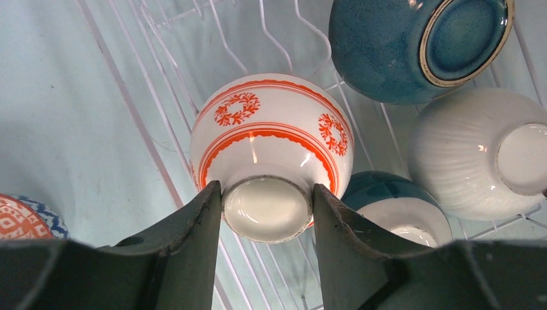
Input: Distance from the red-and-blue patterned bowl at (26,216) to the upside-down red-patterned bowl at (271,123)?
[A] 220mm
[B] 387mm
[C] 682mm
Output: A
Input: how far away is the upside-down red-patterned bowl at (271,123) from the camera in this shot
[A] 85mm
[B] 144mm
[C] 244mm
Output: B
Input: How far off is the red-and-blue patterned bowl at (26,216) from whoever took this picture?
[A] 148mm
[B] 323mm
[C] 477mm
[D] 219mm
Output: D
